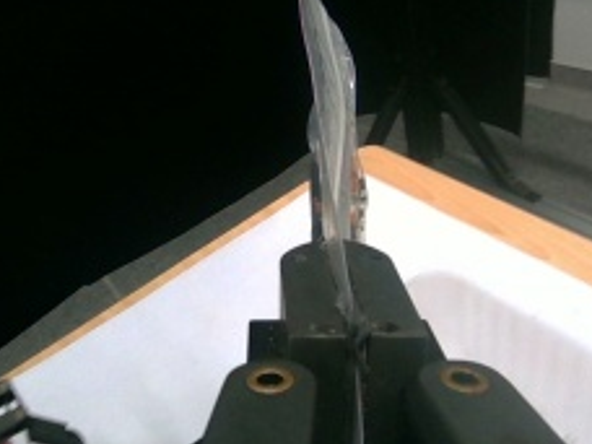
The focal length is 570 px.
<question>If I'm looking through this camera, how far away is point [466, 6], in centimetres? Just the number.</question>
<answer>138.4</answer>
<question>If I'm looking through this camera, how far away is point [22, 240], in centimetres? Just the number.</question>
<answer>119.2</answer>
<question>If I'm looking through this camera, how far away is point [74, 315], in centimetres? Just the number.</question>
<answer>140.3</answer>
<question>If I'm looking through this camera, how far away is point [94, 325], in centimetres? Just the number.</question>
<answer>56.6</answer>
<question>If I'm looking through this camera, how far away is point [37, 229], in centimetres? Just the number.</question>
<answer>120.4</answer>
